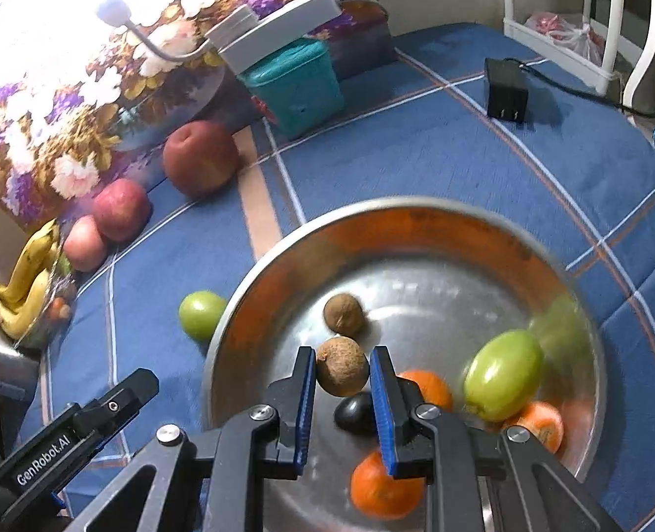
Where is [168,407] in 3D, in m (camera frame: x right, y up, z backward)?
(-0.131, -0.113, -0.203)

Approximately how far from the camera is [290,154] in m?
0.279

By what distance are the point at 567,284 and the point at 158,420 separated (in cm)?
30.8

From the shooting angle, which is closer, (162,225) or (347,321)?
(347,321)

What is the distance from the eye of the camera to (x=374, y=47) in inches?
11.69

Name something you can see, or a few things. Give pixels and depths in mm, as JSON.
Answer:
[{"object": "loose green fruit", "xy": [202, 314], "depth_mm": 200}, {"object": "small dark fruit", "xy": [355, 413], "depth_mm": 147}, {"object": "bowl", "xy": [439, 215], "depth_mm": 173}, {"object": "black adapter", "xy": [505, 92], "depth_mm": 200}]

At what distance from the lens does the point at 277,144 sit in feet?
0.968

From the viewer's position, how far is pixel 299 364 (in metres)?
0.109

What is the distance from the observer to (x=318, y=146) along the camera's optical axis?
273 millimetres

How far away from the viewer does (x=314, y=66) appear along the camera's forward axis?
233 millimetres

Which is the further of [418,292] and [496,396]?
[418,292]

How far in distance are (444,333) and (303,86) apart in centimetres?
24.1

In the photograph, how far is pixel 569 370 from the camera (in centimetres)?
12.2

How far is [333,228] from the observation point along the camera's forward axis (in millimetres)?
192

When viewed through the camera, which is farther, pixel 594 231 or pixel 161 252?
pixel 161 252

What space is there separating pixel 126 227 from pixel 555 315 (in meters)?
0.402

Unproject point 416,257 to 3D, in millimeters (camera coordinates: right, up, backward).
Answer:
(58, 6, -191)

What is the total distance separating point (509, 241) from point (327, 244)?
114 mm
